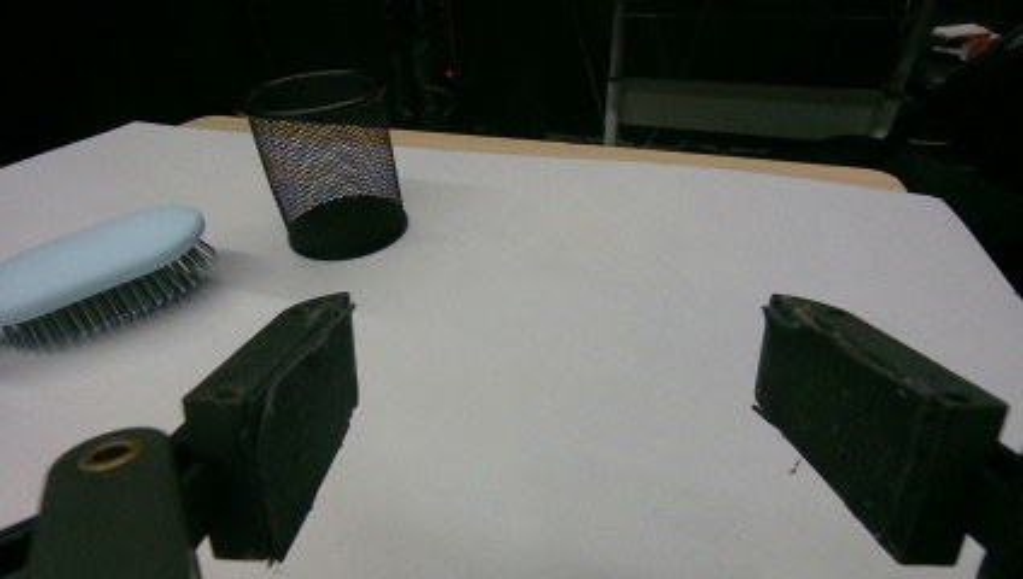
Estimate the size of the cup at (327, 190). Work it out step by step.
True size ≈ 12.7 cm
Opposite edges: (307, 73), (339, 259)
Size in pixels = sqrt((339 - 307)^2 + (259 - 73)^2) = 189 px
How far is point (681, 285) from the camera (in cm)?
30.4
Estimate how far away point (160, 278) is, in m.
0.30
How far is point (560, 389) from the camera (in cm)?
24.2
